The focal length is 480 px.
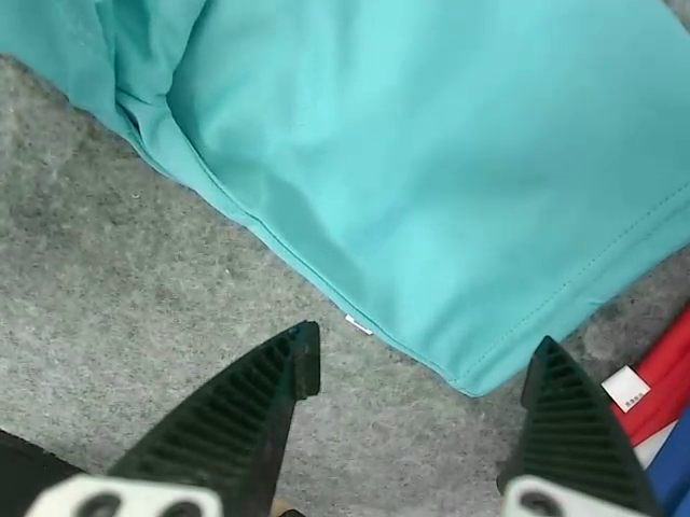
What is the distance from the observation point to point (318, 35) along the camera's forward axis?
155 mm

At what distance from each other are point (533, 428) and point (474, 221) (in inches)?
4.01

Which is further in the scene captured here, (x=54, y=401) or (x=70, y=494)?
(x=54, y=401)

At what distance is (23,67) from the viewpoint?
169mm

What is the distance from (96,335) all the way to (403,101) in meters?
0.172

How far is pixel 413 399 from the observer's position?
0.238 meters

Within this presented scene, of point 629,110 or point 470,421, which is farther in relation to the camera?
point 470,421

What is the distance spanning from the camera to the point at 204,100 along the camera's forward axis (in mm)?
165

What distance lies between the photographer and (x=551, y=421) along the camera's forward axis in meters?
0.095

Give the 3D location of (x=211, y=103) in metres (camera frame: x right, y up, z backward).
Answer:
(-0.048, 0.052, -0.165)

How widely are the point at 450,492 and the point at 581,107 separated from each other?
0.212m

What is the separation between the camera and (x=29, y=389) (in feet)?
0.788

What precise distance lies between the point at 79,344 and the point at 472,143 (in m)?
0.195

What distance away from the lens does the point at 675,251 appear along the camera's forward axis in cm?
18.3

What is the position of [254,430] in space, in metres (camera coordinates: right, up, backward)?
(-0.019, -0.032, -0.091)

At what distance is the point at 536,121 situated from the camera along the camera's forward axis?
6.54 inches

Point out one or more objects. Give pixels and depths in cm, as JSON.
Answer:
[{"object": "teal shirt", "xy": [431, 139], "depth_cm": 16.9}]

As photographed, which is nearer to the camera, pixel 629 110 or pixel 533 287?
pixel 629 110
